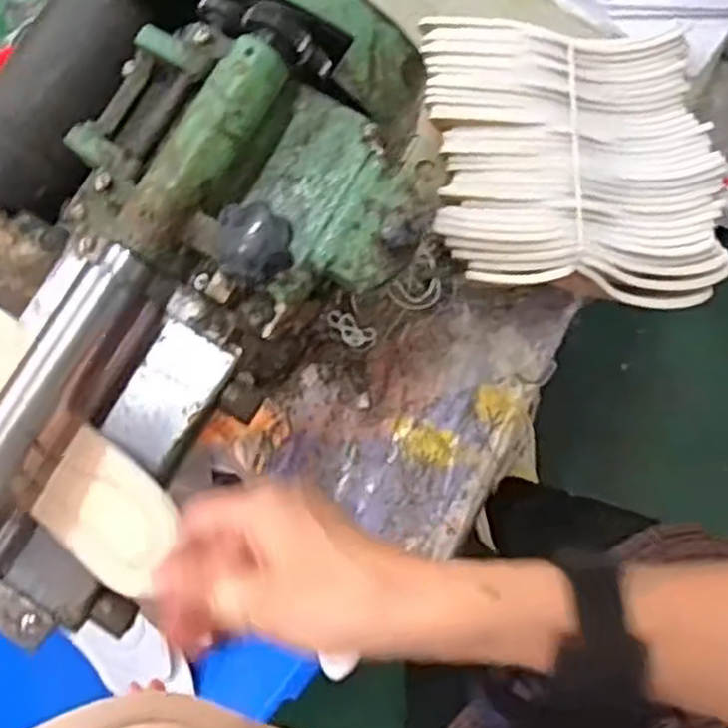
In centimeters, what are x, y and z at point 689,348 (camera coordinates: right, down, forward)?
(54.0, -4.0, 136.5)

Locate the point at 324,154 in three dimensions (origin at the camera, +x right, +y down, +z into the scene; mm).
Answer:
(-24, -126, 449)

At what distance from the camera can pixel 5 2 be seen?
26.53 inches

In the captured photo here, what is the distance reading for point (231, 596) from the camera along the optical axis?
336 mm

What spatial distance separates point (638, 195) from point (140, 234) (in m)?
0.415

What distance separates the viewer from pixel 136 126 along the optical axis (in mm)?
429

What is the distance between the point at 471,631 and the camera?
0.316m

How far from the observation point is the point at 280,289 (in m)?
0.399

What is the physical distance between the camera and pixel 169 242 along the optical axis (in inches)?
15.84

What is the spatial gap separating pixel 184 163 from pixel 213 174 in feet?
0.054

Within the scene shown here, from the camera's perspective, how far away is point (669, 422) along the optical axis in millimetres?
1346

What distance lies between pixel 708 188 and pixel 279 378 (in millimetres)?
383

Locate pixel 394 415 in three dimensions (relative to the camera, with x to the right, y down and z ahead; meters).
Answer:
(0.023, 0.035, 0.657)

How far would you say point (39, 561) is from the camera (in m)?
0.433

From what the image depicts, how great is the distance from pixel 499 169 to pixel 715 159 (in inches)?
7.56

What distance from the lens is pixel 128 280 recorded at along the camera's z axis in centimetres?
40.2
